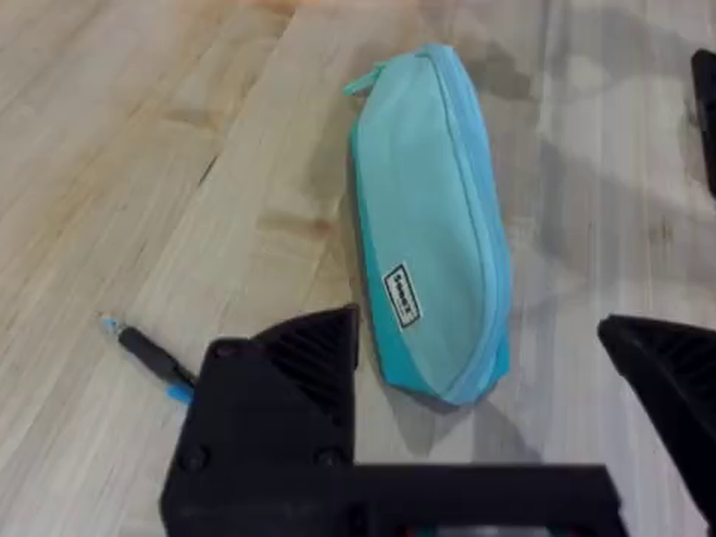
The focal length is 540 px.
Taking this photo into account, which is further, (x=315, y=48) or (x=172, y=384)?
(x=315, y=48)

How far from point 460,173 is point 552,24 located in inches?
12.90

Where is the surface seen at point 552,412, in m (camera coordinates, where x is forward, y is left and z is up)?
(0.322, -0.116, -0.086)

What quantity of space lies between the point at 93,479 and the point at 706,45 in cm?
65.8

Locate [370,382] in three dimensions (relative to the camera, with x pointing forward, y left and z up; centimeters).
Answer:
(31.0, -0.7, -6.5)

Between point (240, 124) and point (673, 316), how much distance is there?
1.091 ft

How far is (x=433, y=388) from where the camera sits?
28.7cm

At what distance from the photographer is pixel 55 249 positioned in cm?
31.6

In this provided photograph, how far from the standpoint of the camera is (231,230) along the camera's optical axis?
1.132 ft

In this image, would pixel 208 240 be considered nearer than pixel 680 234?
Yes

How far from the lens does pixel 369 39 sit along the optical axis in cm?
46.3

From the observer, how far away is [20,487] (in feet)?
0.828

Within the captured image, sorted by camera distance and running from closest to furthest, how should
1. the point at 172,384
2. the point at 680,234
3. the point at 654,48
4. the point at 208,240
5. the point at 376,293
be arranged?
the point at 172,384 → the point at 376,293 → the point at 208,240 → the point at 680,234 → the point at 654,48

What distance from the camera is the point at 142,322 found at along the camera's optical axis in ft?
0.997

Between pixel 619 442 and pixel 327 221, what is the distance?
0.225 metres

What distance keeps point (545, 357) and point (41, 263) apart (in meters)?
0.305

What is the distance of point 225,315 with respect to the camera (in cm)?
31.5

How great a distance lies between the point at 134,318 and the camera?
1.000 feet

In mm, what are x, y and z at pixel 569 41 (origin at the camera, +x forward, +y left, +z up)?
(517, -201, 216)

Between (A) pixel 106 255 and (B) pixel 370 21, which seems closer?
(A) pixel 106 255

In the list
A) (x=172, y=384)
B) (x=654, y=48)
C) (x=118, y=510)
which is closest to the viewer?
(x=118, y=510)

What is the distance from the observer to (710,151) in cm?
46.6

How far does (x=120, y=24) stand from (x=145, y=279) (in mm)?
224
